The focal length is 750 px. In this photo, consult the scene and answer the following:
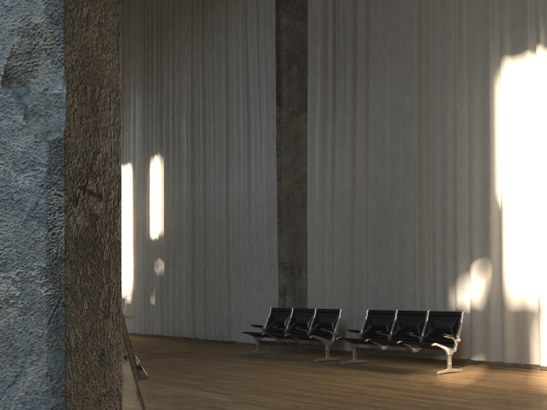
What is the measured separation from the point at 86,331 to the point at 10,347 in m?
0.13

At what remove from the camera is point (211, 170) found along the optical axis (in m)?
16.4

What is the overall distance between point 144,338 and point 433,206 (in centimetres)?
904

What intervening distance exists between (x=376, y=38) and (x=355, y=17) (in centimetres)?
69

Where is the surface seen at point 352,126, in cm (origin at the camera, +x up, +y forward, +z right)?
(135, 1312, 138)

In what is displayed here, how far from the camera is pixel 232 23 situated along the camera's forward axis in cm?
1617

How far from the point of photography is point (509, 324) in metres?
10.4

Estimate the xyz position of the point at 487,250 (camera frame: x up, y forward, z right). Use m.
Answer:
(-0.67, 10.78, 3.10)

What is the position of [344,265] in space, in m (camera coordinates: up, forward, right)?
(-1.06, 13.09, 1.25)

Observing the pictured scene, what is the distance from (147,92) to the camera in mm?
18737

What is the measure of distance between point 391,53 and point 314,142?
2238 mm

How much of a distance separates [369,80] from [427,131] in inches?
65.7

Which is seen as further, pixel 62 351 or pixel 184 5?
pixel 184 5

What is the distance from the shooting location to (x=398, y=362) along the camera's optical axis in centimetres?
1149

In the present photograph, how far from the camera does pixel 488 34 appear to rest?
436 inches

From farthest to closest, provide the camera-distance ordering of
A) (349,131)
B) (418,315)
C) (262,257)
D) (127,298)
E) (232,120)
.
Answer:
(127,298) → (232,120) → (262,257) → (349,131) → (418,315)

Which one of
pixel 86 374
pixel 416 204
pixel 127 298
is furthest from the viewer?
pixel 127 298

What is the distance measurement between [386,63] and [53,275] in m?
12.0

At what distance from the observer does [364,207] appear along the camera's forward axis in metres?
12.7

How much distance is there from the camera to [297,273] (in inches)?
560

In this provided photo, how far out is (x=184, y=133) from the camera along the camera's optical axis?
56.9ft

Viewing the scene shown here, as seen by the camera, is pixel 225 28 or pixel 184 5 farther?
pixel 184 5
